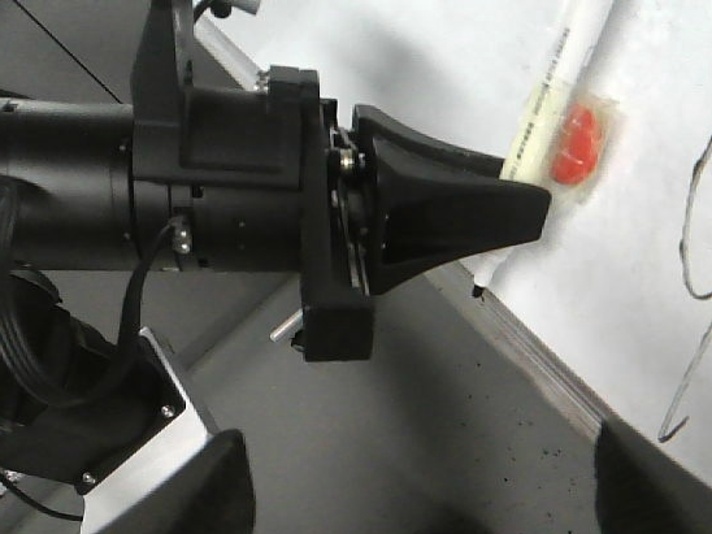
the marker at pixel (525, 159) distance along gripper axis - 13.6 centimeters
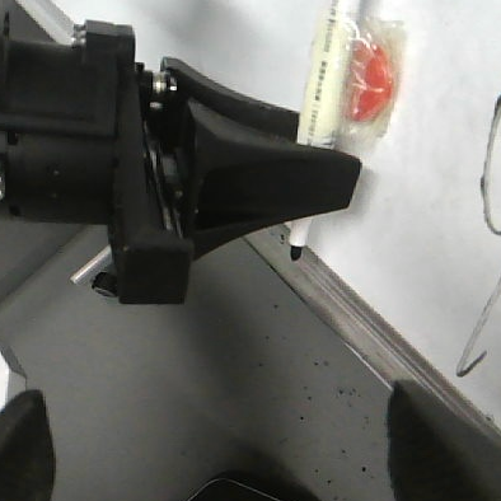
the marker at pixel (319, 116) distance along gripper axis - 13.7 centimeters
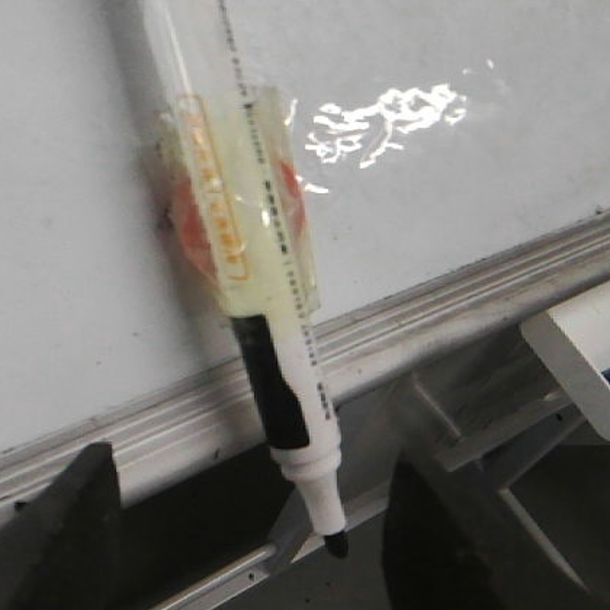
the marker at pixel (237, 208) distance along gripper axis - 2.9 centimeters
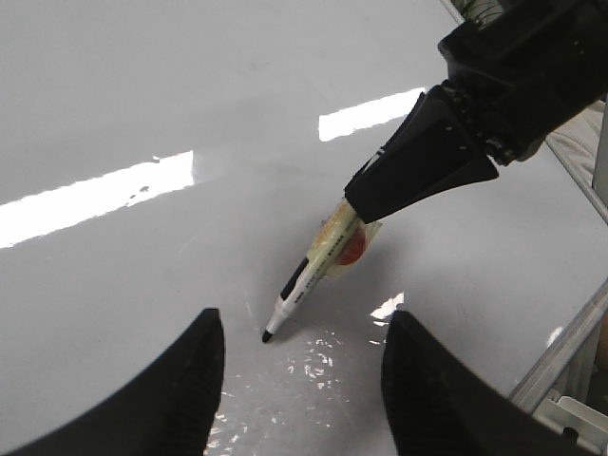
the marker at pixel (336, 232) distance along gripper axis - 13.9 centimeters
